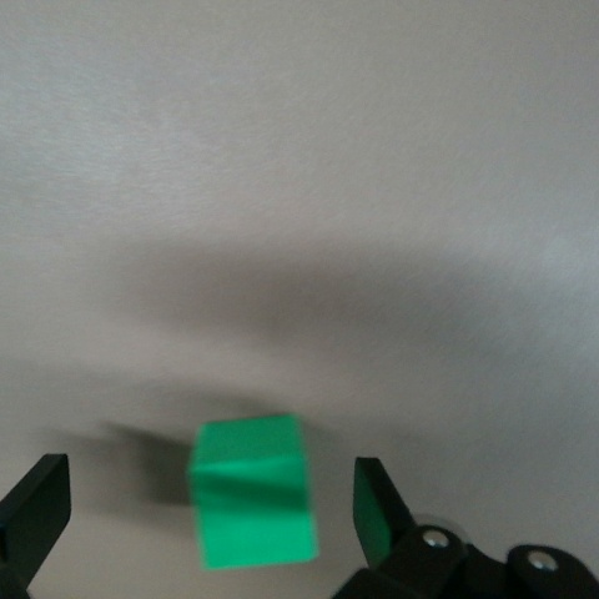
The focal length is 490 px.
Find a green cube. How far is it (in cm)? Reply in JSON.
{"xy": [248, 468], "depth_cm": 13.8}
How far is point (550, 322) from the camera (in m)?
0.153
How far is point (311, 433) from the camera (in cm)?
16.1
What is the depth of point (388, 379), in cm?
15.6
